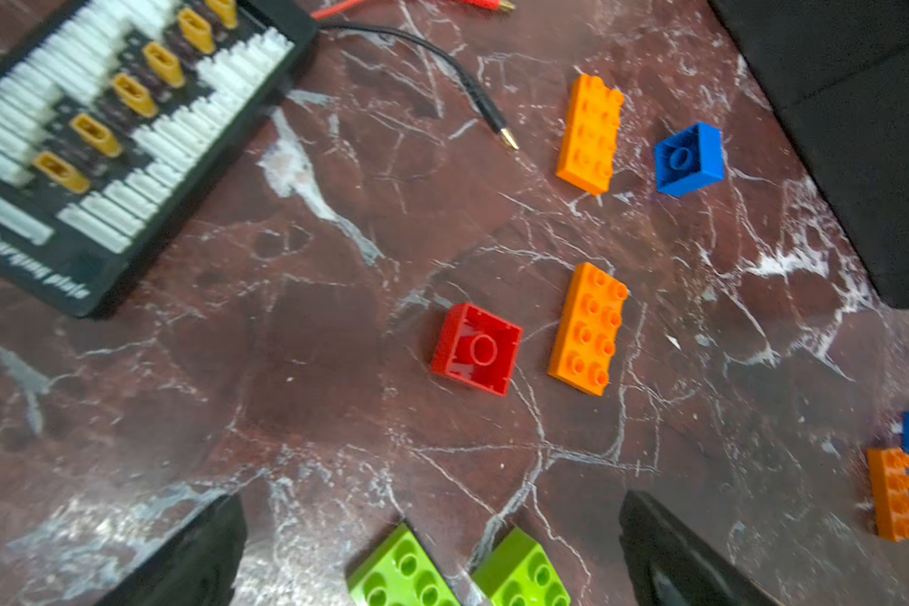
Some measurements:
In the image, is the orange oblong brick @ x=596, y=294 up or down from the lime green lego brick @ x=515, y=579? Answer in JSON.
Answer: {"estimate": "up"}
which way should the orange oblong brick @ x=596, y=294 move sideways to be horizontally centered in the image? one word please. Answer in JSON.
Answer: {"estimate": "left"}
